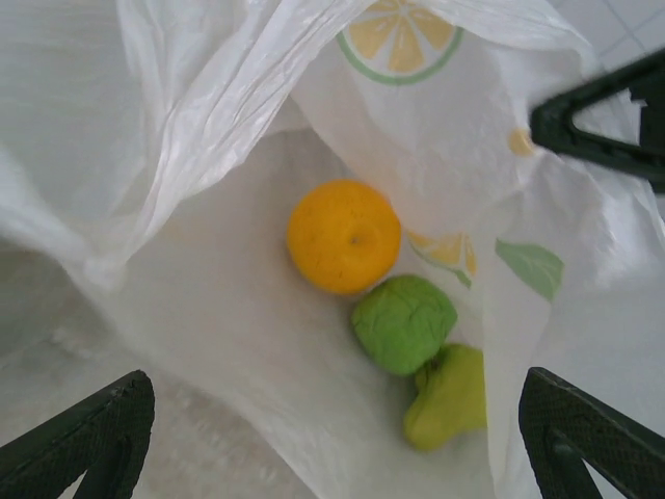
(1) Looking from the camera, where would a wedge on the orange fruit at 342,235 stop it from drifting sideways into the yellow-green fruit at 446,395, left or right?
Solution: Right
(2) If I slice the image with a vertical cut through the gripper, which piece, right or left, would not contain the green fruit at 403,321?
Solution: Left
